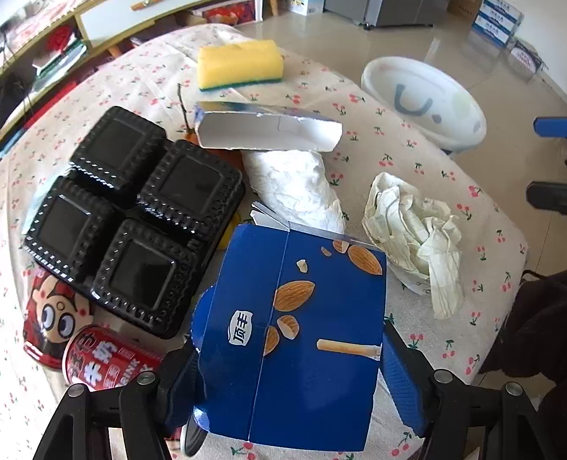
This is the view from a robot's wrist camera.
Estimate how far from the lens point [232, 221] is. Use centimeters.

16.7 centimeters

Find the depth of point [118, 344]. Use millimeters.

110 millimeters

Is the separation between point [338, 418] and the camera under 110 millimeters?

yep

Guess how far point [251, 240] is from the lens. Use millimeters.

107 millimeters

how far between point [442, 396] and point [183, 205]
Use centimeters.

13.8 centimeters

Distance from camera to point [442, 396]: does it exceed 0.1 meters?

nope

